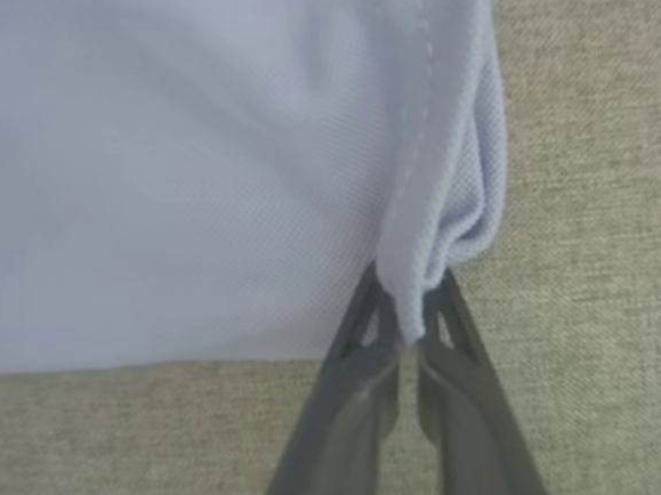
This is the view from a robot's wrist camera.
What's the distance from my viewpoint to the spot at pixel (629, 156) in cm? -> 10 cm.
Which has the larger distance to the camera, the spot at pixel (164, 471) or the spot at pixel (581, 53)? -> The spot at pixel (164, 471).
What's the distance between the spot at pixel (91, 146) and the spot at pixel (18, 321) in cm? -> 4 cm.
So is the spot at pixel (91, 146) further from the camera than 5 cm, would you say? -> Yes.
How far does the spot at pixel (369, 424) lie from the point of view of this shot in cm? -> 7 cm.
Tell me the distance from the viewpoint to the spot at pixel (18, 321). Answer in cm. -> 11 cm.
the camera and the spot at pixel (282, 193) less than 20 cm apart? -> Yes.
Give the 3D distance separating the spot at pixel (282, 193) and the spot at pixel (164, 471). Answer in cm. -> 6 cm.
